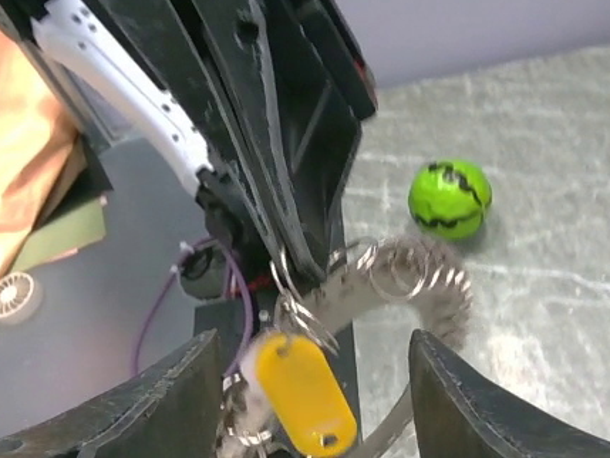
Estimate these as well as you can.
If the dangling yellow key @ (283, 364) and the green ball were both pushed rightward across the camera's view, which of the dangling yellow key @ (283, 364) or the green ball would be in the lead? The green ball
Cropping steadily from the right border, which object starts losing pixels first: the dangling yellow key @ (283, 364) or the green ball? The green ball
